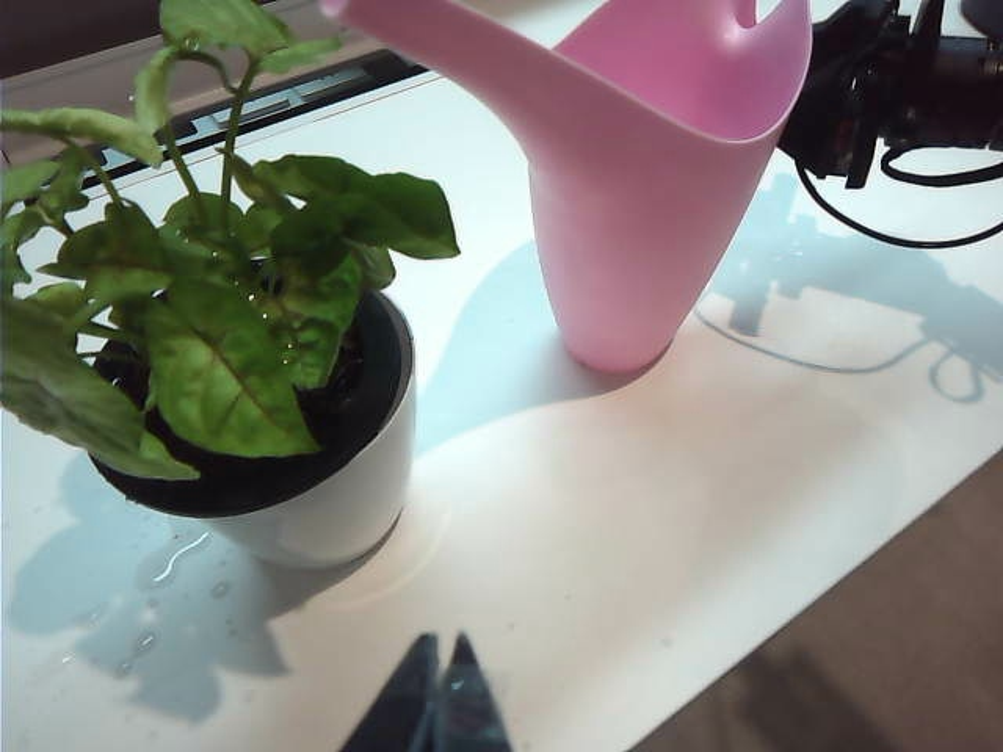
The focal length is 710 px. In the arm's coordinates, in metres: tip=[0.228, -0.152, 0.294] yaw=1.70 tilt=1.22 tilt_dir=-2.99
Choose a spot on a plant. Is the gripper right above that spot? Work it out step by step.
Plant: at (228, 298)
Where the gripper would land: below the image
Gap right in the image ~ -0.080 m
Gap up in the image ~ 0.123 m
Image right, in the arm's axes = (cos(yaw), sin(yaw)) = (cos(1.70), sin(1.70)) = (-0.129, 0.992)
Image up, in the arm's axes = (-sin(yaw), cos(yaw)) = (-0.992, -0.129)
Move = gap right * image right + gap up * image up = -0.080 * (-0.129, 0.992) + 0.123 * (-0.992, -0.129) = (-0.112, -0.095) m
Goal = tip + move = (0.228, -0.152) + (-0.112, -0.095) = (0.116, -0.247) m
Distance to move = sqrt((-0.112)**2 + (-0.095)**2) = 0.147 m
Lined up (within 0.02 m)? 0.147 >= 0.02, so no
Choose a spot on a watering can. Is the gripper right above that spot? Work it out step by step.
Watering can: at (646, 124)
Where the gripper would land: below the image
Gap right in the image ~ 0.054 m
Gap up in the image ~ 0.216 m
Image right, in the arm's axes = (cos(yaw), sin(yaw)) = (cos(1.70), sin(1.70)) = (-0.129, 0.992)
Image up, in the arm's axes = (-sin(yaw), cos(yaw)) = (-0.992, -0.129)
Move = gap right * image right + gap up * image up = 0.054 * (-0.129, 0.992) + 0.216 * (-0.992, -0.129) = (-0.221, 0.026) m
Goal = tip + move = (0.228, -0.152) + (-0.221, 0.026) = (0.007, -0.126) m
Distance to move = sqrt((-0.221)**2 + 0.026**2) = 0.223 m
Lined up (within 0.02 m)? 0.223 >= 0.02, so no
